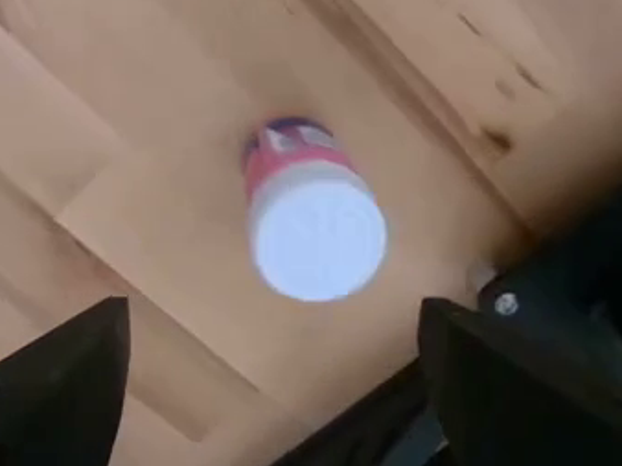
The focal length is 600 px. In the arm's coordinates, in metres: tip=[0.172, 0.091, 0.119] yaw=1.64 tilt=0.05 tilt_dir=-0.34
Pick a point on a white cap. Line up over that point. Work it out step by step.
White cap: at (317, 221)
Where the gripper would land: (266, 191)
Error right in the image ≈ 0.014 m
Error up in the image ≈ -0.006 m
Image right, in the arm's axes = (cos(yaw), sin(yaw)) = (cos(1.64), sin(1.64)) = (-0.069, 0.998)
Image up, in the arm's axes = (-sin(yaw), cos(yaw)) = (-0.998, -0.069)
Move = error right × image right + error up × image up = 0.014 × (-0.069, 0.998) + (-0.006) × (-0.998, -0.069) = (0.005, 0.014) m
Target = tip + move = (0.172, 0.091) + (0.005, 0.014) = (0.177, 0.105) m
Distance to move = √(0.005² + 0.014²) = 0.015 m
Lined up to begin with (within 0.02 m)? 0.015 < 0.02, so yes
